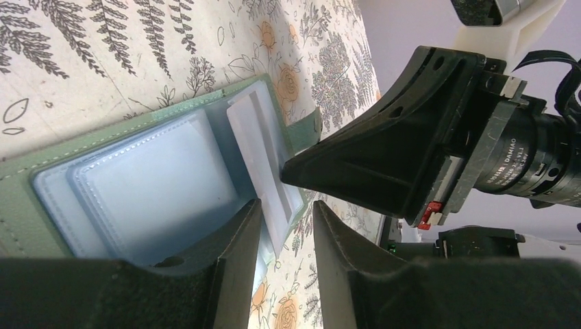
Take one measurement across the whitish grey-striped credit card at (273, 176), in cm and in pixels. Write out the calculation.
Real size ≈ 9.1 cm
Opposite edges: (244, 91), (290, 223)
Size in pixels = √((290 - 244)² + (223 - 91)²) = 140 px
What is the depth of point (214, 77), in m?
0.159
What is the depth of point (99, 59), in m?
0.107
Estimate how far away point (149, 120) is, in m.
0.120
